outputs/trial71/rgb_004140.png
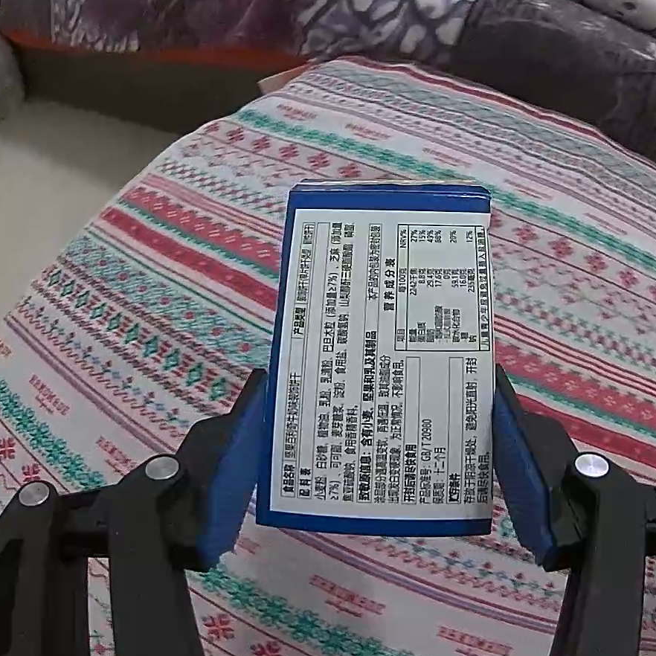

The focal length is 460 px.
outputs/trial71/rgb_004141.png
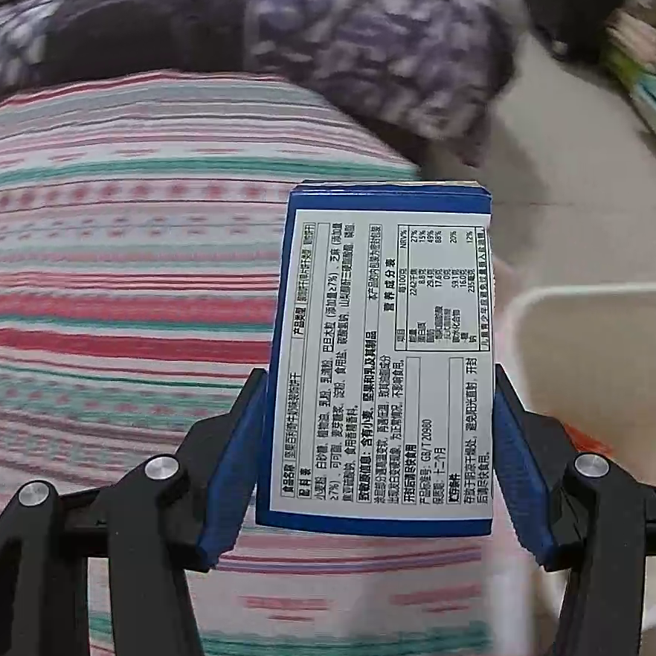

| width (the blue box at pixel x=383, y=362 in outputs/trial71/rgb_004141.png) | 55 mm. |
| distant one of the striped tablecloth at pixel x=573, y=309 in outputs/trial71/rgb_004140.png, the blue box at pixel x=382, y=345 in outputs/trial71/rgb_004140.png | The striped tablecloth. |
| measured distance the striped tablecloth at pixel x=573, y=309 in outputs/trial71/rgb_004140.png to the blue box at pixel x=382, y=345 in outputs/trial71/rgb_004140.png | 225 mm. |
